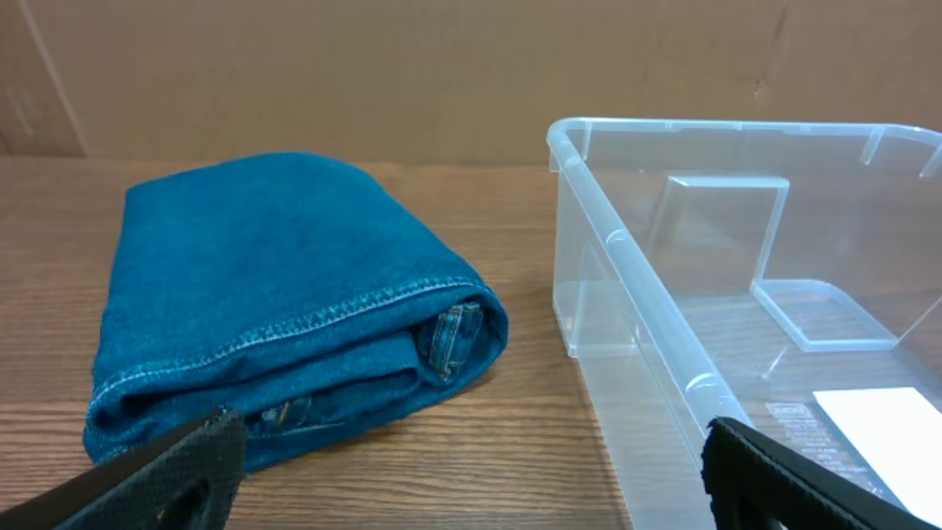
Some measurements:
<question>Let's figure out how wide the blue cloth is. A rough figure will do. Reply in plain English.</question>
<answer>Best guess: 0.23m.</answer>
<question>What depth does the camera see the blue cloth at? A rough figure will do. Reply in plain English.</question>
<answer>About 0.24m from the camera.</answer>
